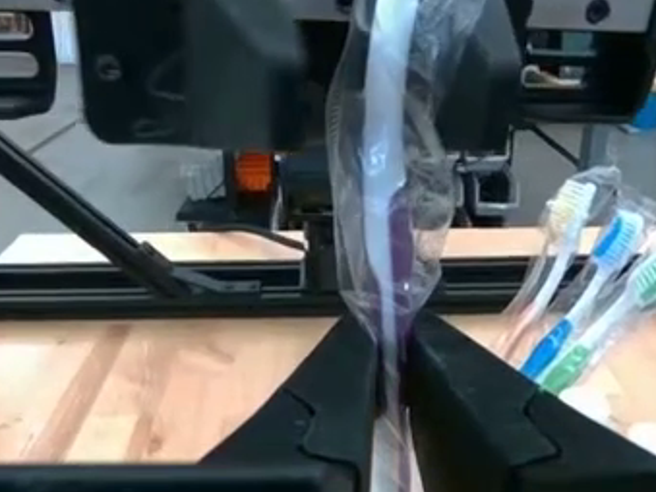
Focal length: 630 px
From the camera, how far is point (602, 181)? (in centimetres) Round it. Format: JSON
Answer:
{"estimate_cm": 31}
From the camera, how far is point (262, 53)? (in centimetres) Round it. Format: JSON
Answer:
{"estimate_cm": 6}
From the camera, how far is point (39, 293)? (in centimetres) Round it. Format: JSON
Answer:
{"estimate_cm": 55}
